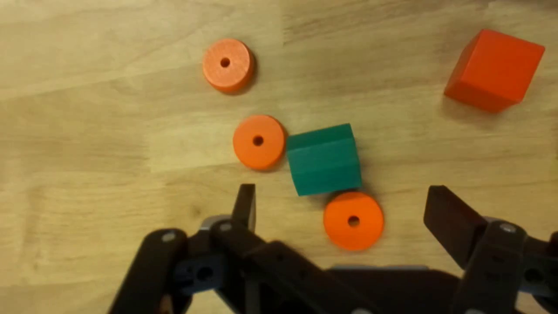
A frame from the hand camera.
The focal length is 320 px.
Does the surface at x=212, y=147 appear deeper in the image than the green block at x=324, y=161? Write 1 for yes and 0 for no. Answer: 1
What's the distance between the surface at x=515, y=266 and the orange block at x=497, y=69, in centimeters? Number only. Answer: 12.3
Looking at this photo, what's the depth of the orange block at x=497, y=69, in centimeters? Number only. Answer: 17.0
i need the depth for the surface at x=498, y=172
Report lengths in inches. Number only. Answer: 7.6
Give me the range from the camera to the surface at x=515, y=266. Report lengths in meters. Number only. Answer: 0.088
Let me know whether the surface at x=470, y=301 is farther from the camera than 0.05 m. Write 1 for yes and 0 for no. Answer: 1
